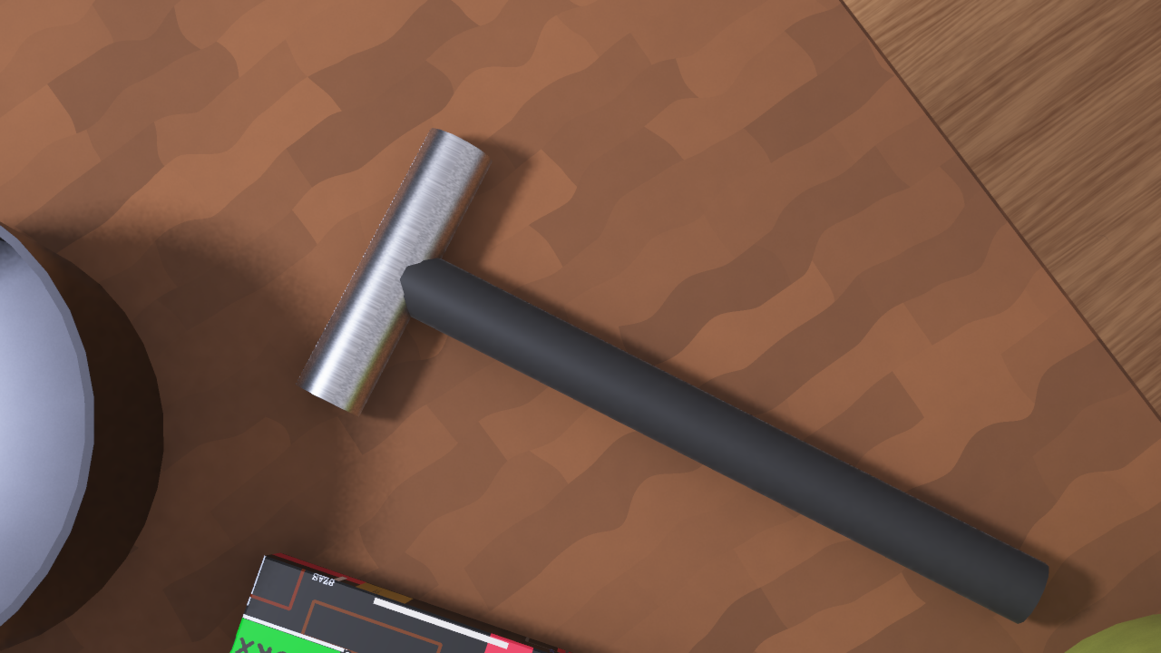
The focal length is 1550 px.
### Estimate, in the real 3D scene, the distance from the hammer at column 627, row 389 to pixel column 76, row 434. Measure in cm.
approximately 21.1 cm

### Along the viewing direction, how far away is the hammer at column 627, row 389 (cm)?
approximately 57.4 cm

### Estimate the distance that separates pixel column 512, row 623 and pixel column 1044, row 420. Measure in cm.
approximately 21.9 cm

